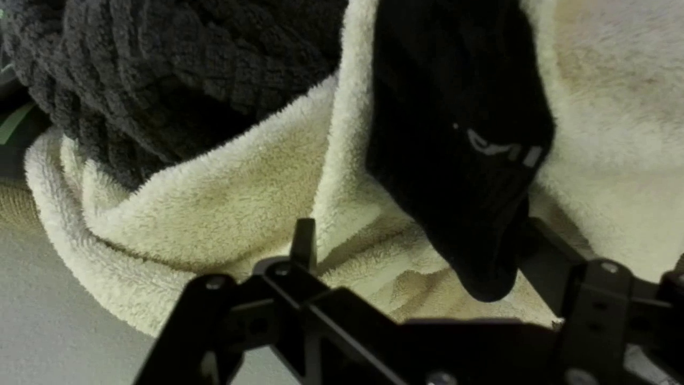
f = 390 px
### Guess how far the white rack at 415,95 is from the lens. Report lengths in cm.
white rack not visible

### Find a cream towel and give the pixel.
230,209

